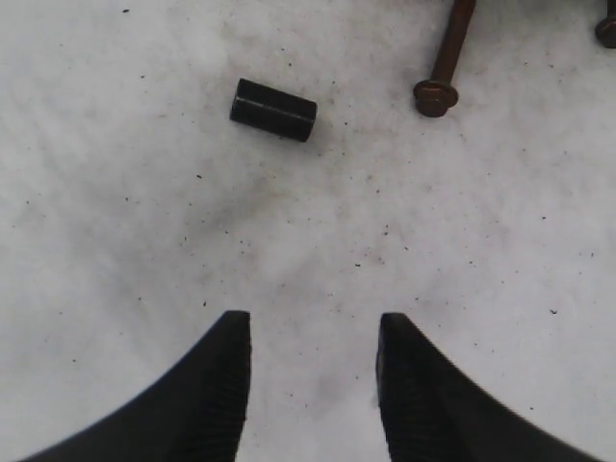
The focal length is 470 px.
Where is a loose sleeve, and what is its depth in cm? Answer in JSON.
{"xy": [272, 109], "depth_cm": 19.2}
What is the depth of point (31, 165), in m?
0.184
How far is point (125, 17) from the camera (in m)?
0.198
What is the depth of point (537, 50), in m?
0.242
